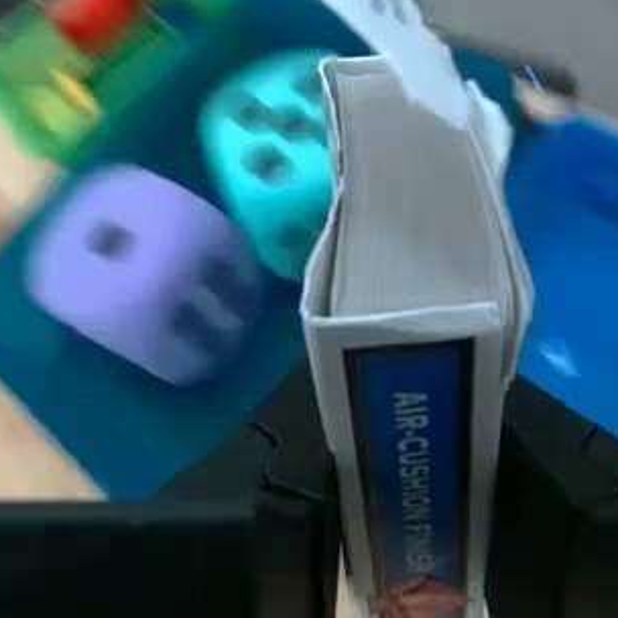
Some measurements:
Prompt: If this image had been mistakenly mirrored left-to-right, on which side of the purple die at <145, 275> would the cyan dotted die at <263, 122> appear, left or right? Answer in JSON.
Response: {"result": "left"}

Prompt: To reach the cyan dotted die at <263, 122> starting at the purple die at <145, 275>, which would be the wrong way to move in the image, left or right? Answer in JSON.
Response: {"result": "left"}

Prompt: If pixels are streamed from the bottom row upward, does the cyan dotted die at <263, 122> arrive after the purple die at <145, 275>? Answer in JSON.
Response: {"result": "yes"}

